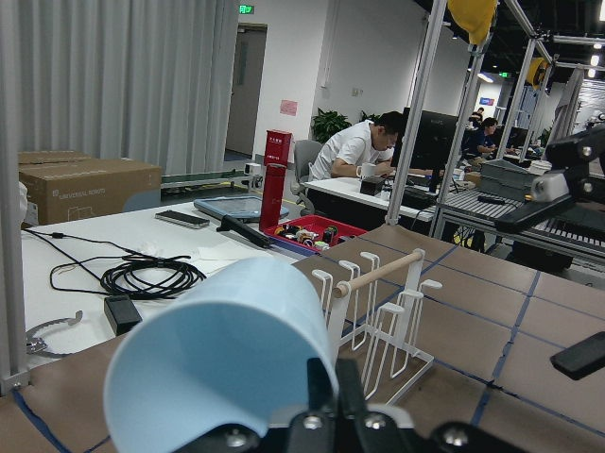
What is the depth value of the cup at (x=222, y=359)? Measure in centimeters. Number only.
20
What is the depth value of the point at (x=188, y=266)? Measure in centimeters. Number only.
107
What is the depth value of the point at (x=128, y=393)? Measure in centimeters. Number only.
16
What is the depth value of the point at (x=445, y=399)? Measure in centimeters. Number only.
63
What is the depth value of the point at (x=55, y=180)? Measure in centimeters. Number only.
254
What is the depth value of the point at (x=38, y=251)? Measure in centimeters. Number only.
104
